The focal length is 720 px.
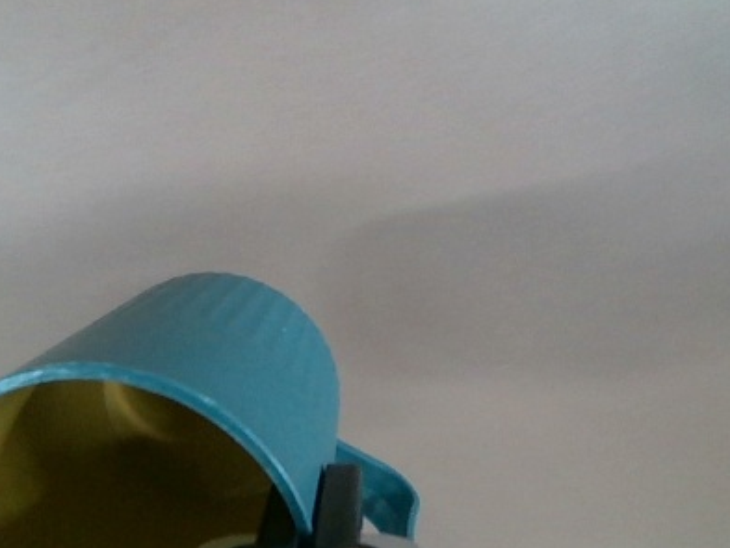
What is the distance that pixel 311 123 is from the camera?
0.973ft

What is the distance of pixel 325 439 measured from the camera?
0.166 meters

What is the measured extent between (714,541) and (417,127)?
238 millimetres

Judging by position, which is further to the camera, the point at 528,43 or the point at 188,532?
the point at 528,43

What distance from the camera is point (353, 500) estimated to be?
0.475 ft

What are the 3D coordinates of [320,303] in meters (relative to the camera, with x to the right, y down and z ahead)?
(-0.020, 0.013, 0.316)

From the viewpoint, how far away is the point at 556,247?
0.306 m

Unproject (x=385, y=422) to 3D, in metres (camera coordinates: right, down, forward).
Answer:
(0.009, 0.067, 0.328)

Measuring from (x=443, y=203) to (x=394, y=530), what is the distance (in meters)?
0.145

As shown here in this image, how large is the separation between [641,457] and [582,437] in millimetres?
29

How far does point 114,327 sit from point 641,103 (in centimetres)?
22.9

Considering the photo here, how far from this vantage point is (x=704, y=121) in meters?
0.290

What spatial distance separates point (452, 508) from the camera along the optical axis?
0.339m

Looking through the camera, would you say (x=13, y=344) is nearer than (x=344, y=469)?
No

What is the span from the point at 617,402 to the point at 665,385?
0.022 metres

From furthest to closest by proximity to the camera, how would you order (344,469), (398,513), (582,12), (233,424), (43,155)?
(43,155)
(582,12)
(398,513)
(344,469)
(233,424)

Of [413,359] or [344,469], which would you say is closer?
[344,469]

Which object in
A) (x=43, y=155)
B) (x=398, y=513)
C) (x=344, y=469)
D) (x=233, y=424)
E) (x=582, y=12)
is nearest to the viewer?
(x=233, y=424)

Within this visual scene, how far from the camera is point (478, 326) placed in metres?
0.317

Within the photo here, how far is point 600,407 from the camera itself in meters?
0.324

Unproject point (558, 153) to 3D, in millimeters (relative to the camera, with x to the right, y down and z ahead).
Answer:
(80, -50, 296)

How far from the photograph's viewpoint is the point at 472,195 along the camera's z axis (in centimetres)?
30.2

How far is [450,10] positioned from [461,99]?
36 mm
